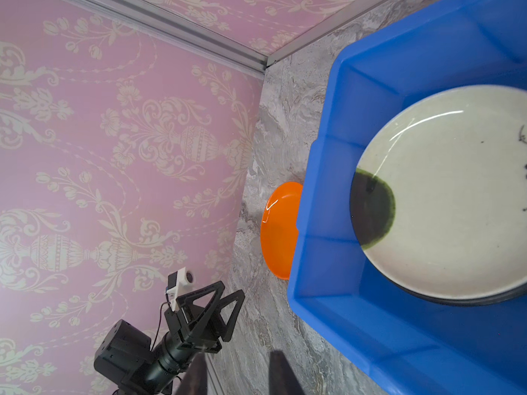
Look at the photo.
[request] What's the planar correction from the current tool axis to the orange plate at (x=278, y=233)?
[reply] It's 0.079 m right and 0.133 m down.
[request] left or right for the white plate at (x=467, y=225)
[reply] Right, I think.
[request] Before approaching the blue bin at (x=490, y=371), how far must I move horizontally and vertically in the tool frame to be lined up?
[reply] You'd move 0.195 m right and 0.096 m down.
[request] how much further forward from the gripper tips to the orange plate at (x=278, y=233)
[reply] 0.330 m from the fingertips.
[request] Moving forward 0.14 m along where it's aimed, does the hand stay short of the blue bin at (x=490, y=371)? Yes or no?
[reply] No
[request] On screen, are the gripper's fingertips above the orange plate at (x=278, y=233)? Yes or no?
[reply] No.
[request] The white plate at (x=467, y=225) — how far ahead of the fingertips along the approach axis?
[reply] Around 0.114 m forward.
